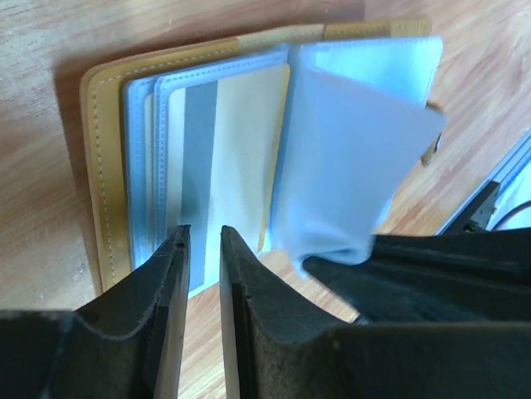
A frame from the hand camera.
Which arrow key, left or right, moves a cursor on this image from the tan card at column 239, row 155 toward the pale blue sleeve at column 348, row 165?
=> right
Would sliding the pale blue sleeve at column 348, row 165 a little rightward in the image bring it nearer to the tan card at column 239, row 155?
=> no
